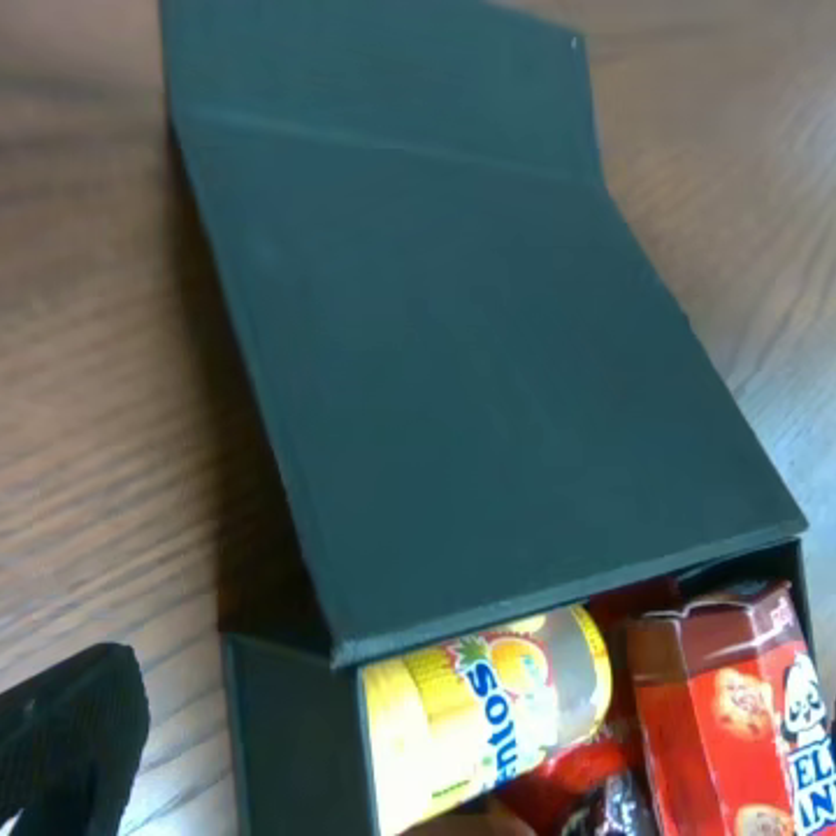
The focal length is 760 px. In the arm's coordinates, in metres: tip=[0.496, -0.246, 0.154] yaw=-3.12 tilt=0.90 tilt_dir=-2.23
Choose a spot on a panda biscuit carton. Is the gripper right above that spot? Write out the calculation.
Panda biscuit carton: pixel (734, 716)
Spot straight below the gripper: (143, 615)
Error right in the image ≈ 0.155 m
Error up in the image ≈ -0.030 m
Image right, in the arm's axes = (cos(yaw), sin(yaw)) = (cos(-3.12), sin(-3.12)) = (-1.000, -0.022)
Image up, in the arm's axes = (-sin(yaw), cos(yaw)) = (0.022, -1.000)
Move = error right × image right + error up × image up = 0.155 × (-1.000, -0.022) + (-0.030) × (0.022, -1.000) = (-0.156, 0.027) m
New position = tip + move = (0.496, -0.246) + (-0.156, 0.027) = (0.340, -0.219) m
Length of the move = √((-0.156)² + 0.027²) = 0.158 m
Lined up (within 0.02 m)? 0.158 ≥ 0.02, so no
